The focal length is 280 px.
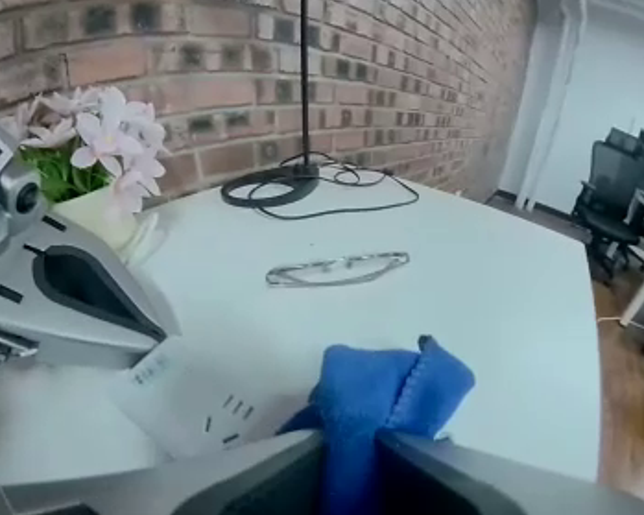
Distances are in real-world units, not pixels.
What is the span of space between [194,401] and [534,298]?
318mm

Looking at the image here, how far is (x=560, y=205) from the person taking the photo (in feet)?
8.577

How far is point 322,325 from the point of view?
0.215 metres

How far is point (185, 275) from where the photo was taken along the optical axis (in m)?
0.272

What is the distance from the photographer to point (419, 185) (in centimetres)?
56.4

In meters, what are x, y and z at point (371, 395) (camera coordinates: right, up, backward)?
(0.018, -0.053, -0.098)

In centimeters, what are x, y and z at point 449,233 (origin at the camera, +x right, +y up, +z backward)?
(17.8, 3.7, -36.8)

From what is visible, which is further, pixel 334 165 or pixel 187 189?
pixel 334 165

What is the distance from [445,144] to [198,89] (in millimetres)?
1246

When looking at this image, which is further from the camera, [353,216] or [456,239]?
[353,216]

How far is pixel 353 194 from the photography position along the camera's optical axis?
489mm

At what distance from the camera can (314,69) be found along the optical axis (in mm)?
572

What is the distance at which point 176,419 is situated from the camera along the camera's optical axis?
0.114 m

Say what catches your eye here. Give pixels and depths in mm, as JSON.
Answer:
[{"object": "bunched blue cloth", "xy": [379, 394], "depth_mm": 99}]

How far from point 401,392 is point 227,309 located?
171 millimetres

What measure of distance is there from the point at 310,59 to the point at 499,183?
341.6 centimetres

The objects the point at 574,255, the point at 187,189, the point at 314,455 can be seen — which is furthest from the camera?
the point at 187,189

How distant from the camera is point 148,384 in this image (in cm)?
12.9
